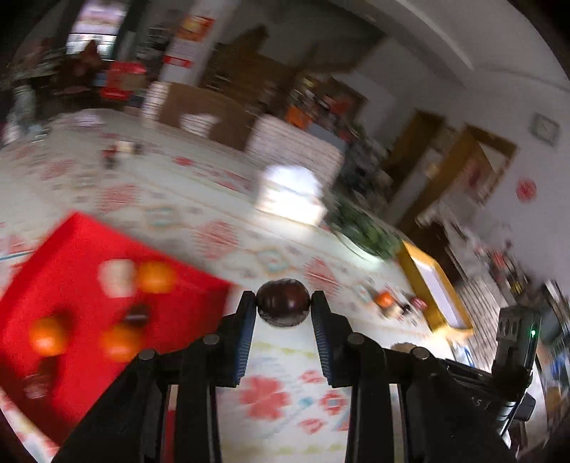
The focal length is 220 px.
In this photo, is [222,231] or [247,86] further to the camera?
[247,86]

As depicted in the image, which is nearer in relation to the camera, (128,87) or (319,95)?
(128,87)

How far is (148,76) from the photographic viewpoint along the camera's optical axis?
1.585 metres

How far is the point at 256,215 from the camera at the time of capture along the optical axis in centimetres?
40.6

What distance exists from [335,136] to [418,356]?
289.4cm

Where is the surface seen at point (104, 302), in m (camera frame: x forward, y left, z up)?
(0.157, 0.179, -0.062)

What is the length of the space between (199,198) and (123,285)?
230mm

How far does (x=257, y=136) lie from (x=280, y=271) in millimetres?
674

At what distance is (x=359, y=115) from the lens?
3.862 meters

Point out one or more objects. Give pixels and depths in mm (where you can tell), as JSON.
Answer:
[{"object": "dark brown date-like fruit", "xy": [283, 302], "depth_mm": 116}, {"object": "red tray", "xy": [89, 242]}]

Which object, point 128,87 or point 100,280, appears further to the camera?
point 128,87

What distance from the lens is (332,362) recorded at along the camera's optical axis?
7.2cm

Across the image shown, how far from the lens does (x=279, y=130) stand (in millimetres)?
810

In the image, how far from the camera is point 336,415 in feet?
0.596

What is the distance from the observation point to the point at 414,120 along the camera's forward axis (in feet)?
9.560

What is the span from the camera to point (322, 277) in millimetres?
359

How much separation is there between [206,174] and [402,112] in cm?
441.8

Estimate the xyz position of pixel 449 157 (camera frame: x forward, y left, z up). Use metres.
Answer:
(2.065, -2.117, 1.053)
